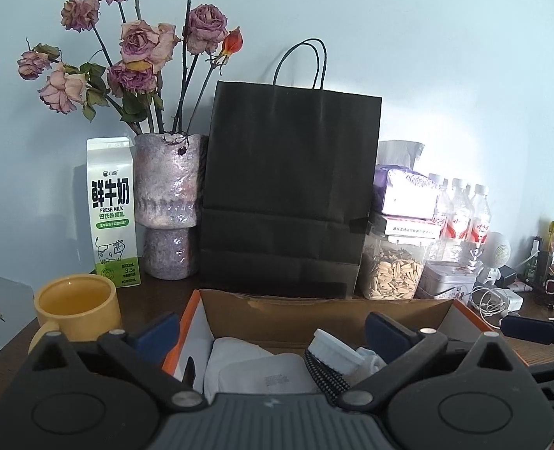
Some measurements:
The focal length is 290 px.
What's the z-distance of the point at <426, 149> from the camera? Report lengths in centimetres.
51.6 centimetres
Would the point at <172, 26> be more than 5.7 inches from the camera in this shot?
yes
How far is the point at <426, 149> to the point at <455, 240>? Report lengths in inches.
7.6 inches
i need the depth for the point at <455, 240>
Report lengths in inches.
20.1 inches
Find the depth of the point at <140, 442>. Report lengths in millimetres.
39 millimetres
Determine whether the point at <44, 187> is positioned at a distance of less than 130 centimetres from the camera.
yes
